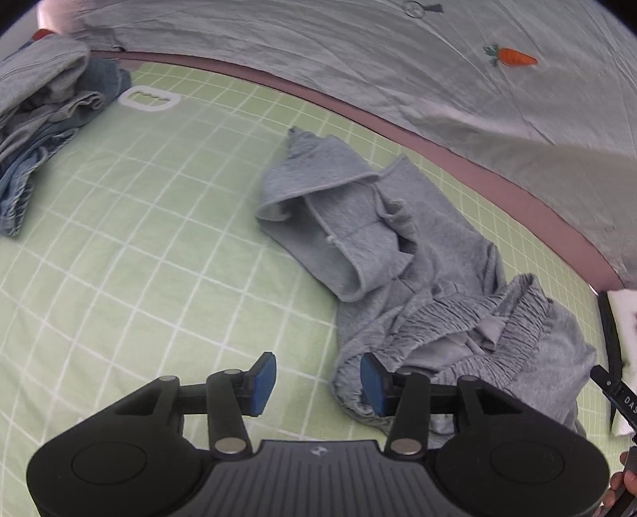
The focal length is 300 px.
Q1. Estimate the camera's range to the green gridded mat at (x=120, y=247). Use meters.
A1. 0.215

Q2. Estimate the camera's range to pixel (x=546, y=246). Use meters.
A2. 0.465

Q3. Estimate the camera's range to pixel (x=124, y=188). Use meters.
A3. 0.237

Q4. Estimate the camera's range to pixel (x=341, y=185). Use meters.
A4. 0.236

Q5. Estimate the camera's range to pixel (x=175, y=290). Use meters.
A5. 0.219

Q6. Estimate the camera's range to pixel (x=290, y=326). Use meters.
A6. 0.239

